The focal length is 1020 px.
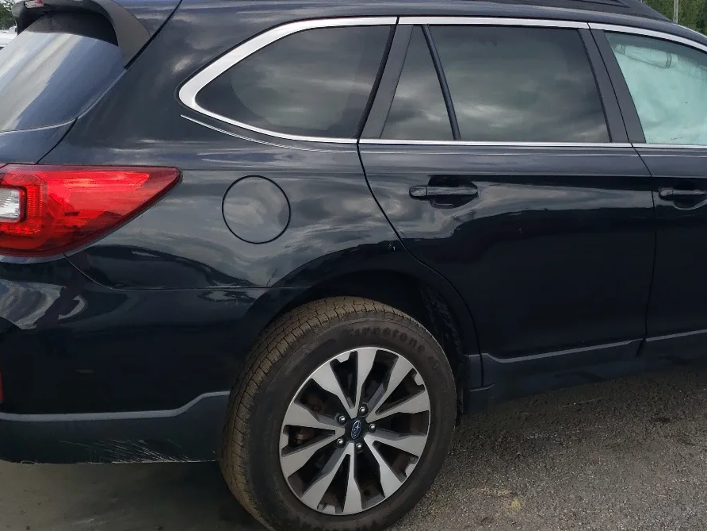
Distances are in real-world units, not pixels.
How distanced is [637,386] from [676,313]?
99cm

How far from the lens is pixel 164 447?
315 centimetres

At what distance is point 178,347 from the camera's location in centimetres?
305

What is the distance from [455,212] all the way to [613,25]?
114cm

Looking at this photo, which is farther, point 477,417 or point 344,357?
point 477,417

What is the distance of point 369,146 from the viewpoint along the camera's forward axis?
3.31 m

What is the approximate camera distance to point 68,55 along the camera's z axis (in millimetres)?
3350

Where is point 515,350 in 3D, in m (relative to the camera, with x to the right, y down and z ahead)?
(0.58, 0.31, 3.64)

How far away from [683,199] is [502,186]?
2.77ft

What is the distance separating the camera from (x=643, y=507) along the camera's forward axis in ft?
11.7

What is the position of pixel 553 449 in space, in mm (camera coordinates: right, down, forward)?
(816, 751, 4114)

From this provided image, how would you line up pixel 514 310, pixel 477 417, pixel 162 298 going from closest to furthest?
pixel 162 298 → pixel 514 310 → pixel 477 417

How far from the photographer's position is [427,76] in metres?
3.48

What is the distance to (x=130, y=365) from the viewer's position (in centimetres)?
302

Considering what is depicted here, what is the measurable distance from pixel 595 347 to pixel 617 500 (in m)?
0.56

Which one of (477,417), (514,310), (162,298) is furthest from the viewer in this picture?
(477,417)

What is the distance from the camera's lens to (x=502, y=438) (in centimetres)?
425

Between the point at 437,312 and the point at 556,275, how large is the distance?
1.49ft

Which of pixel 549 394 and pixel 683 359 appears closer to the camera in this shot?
pixel 683 359

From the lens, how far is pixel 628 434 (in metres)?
4.24

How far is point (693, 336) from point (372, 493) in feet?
4.93

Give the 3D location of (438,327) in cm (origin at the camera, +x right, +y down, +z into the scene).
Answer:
(30, 22, 359)

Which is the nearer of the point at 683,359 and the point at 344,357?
the point at 344,357
